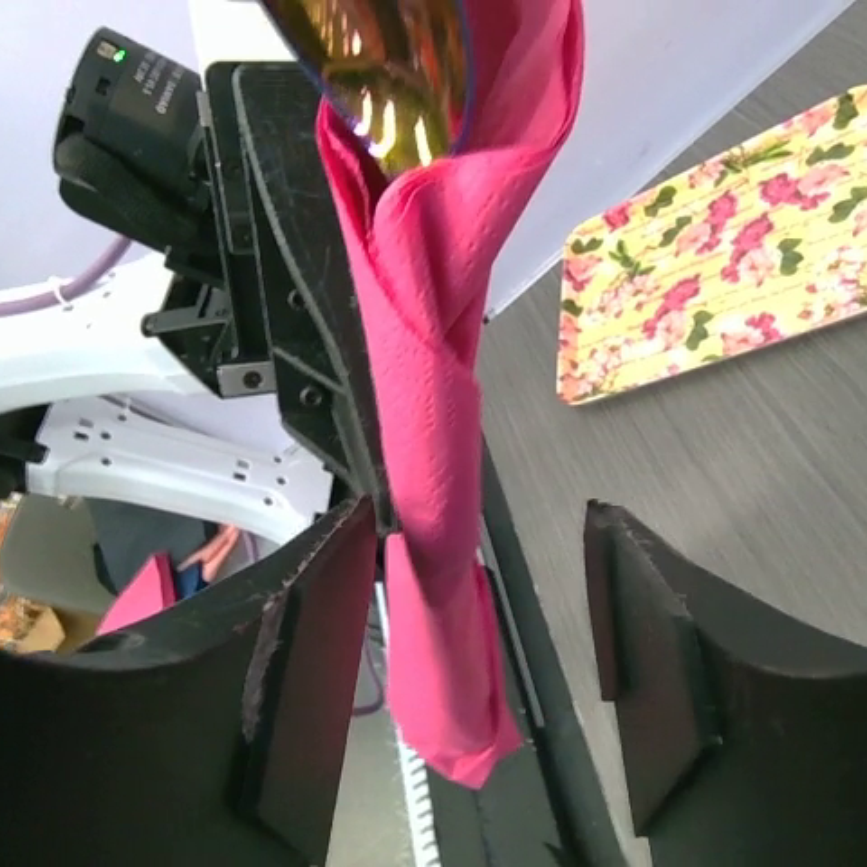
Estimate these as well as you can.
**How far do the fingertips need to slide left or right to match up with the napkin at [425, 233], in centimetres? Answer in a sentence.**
To be in line with the napkin at [425, 233], the fingertips should slide 0.7 cm left.

